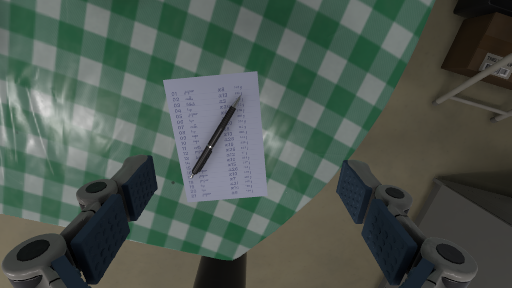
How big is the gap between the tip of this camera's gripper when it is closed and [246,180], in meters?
0.224

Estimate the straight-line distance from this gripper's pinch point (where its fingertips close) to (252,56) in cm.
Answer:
21.2

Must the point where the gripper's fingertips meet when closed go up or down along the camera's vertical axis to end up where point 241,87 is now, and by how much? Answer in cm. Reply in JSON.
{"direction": "up", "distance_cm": 9.3}

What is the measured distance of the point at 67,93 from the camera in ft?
1.044

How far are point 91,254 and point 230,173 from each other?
274mm

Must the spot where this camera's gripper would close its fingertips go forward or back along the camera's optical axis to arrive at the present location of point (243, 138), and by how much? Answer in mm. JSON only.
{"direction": "forward", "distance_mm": 201}

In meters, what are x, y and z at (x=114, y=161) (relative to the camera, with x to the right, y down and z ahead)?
(-0.207, 0.026, 0.349)

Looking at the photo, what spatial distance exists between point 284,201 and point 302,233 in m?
1.032

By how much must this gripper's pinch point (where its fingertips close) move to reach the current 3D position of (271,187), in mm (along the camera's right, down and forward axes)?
(28, 50, 225)

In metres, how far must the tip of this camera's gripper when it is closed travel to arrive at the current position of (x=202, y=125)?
0.211

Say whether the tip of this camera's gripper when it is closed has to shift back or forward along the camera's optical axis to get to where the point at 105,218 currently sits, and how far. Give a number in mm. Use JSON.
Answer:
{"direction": "back", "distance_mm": 48}

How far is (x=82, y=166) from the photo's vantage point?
35.1cm

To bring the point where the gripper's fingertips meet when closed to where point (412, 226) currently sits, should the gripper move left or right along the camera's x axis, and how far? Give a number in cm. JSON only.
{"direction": "right", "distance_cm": 6.5}

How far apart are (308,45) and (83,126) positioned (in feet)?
1.067

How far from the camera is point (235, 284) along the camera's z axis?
0.488 meters

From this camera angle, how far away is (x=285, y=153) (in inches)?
13.68

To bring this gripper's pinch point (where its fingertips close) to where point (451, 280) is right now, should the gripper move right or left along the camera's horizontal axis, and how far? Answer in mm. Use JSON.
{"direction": "right", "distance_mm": 65}

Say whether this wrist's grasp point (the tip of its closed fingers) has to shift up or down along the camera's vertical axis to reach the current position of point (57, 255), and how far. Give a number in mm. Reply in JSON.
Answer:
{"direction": "down", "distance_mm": 17}

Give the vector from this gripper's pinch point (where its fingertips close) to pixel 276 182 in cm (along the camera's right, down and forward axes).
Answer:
(3.5, 4.1, 22.3)

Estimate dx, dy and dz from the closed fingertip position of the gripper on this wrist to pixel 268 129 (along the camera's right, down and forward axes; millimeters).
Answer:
(22, -38, 197)
